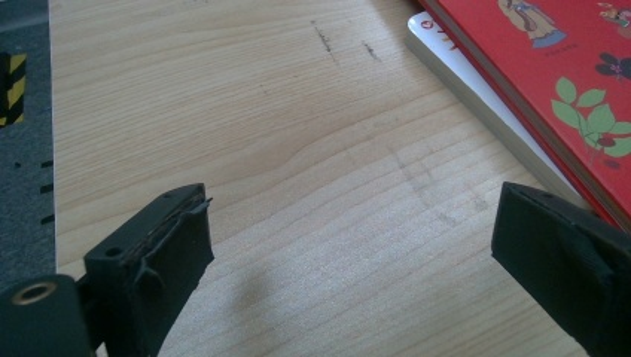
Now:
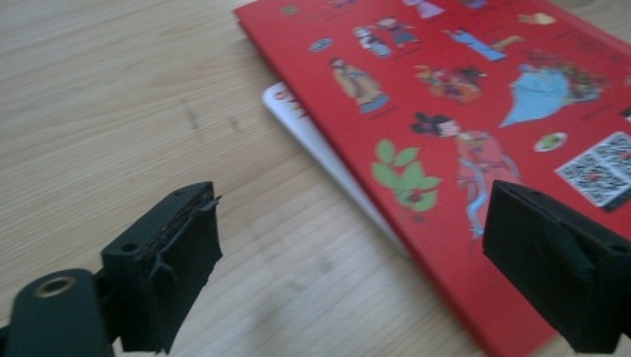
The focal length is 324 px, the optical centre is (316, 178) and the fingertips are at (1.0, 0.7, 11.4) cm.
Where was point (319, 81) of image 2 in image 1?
[481, 10]
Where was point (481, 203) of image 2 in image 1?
out of view
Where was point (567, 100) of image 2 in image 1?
out of view
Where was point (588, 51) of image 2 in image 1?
out of view
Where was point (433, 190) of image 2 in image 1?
[628, 136]
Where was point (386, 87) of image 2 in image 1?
[560, 22]
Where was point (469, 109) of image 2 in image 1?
out of view
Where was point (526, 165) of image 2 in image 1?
out of view
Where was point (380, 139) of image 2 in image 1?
[558, 76]
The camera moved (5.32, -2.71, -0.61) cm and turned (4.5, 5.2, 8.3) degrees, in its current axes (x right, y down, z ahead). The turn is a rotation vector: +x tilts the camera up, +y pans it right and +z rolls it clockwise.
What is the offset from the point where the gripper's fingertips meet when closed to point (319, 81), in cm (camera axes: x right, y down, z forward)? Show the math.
Same point in image 1: (481, 10)
Lens distortion: small
Corrected for the turn = (481, 10) rotated by (-4.5, -5.2, -8.3) degrees = (418, 28)
Shift in x = 418 - 319 = 99 px
Pixels from centre = 418 - 316 = 102 px
Depth = (focal length * move right - pixels from centre * move ahead) / shift = (324 * 5.32 - 102 * (-0.61)) / 99 = (1723.68 - (-62.22)) / 99 = 1785.9 / 99 = 18.0 cm
Right of the camera = (x - centre x) * depth / focal length = (319 - 316) * 18.0 / 324 = 0.2 cm
Down from the camera = (y - centre y) * depth / focal length = (81 - 178) * 18.0 / 324 = -5.4 cm
Offset = (right, down, depth) - fingertips = (0.2, -5.4, 18.0) - (1.0, 0.7, 11.4) = (-0.8, -6.1, 6.6) cm
Between the fingers? no
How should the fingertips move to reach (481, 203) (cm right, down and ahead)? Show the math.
Same point in image 1: out of view, so can't triangulate
Depth ~ 13.6 cm
Right of the camera = (x - centre x) * depth / focal length = (481 - 316) * 13.6 / 324 = 6.9 cm
Down from the camera = (y - centre y) * depth / focal length = (203 - 178) * 13.6 / 324 = 1.0 cm
Offset = (right, down, depth) - fingertips = (6.9, 1.0, 13.6) - (1.0, 0.7, 11.4) = (5.9, 0.3, 2.2) cm
Between the fingers? no
